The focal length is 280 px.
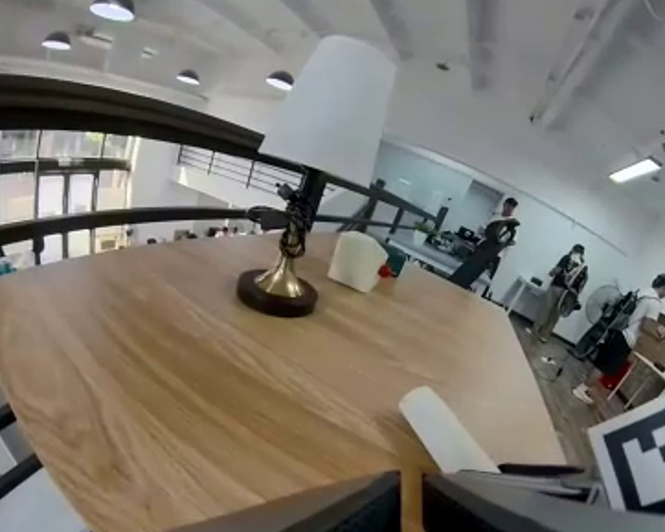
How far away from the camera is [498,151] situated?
424.5 cm

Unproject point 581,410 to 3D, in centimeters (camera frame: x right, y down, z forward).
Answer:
(244.0, 132.9, 177.5)

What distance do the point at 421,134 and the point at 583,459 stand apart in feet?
17.36

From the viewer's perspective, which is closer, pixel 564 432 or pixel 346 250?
pixel 346 250

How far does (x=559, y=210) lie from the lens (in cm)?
378.9

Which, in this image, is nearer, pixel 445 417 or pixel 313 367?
pixel 445 417

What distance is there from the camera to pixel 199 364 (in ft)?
0.91

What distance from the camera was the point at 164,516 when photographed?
129mm

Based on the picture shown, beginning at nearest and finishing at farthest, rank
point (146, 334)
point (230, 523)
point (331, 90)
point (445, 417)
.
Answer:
point (230, 523) < point (445, 417) < point (146, 334) < point (331, 90)

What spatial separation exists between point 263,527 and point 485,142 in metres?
5.50

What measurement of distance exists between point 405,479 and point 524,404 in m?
0.31

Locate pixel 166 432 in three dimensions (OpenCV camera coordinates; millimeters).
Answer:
(-142, 123, 191)

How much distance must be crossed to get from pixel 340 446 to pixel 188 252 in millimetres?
480

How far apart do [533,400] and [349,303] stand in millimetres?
398

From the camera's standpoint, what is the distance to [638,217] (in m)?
3.07

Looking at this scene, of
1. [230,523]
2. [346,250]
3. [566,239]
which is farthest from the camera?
[566,239]

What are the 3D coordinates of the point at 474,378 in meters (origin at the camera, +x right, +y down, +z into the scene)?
(0.235, 0.184, 0.393)

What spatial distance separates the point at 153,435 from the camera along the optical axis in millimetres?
184

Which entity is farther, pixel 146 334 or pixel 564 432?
pixel 564 432

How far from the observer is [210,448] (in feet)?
0.62

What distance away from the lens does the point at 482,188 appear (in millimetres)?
4463

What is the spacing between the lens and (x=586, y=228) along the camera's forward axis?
3.56 metres

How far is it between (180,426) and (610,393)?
458.4 centimetres
